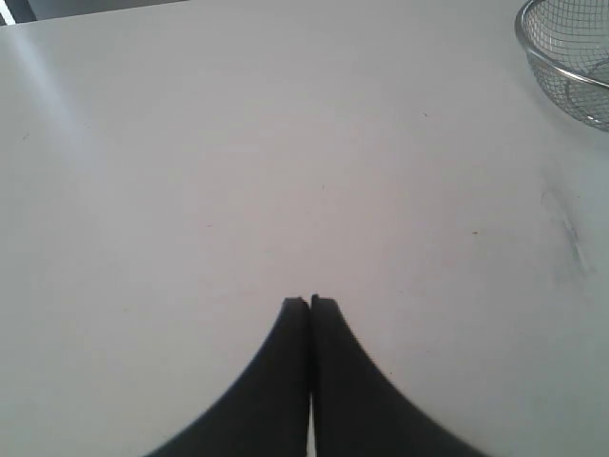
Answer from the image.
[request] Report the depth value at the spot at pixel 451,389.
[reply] 22.9cm
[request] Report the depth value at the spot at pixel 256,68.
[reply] 49.0cm
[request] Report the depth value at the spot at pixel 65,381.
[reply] 25.0cm
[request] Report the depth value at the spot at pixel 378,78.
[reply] 45.3cm
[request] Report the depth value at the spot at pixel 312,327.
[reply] 9.9cm
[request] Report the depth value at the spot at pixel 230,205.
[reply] 34.1cm
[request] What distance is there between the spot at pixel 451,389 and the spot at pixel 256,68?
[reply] 37.0cm
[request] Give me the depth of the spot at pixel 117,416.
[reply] 23.4cm
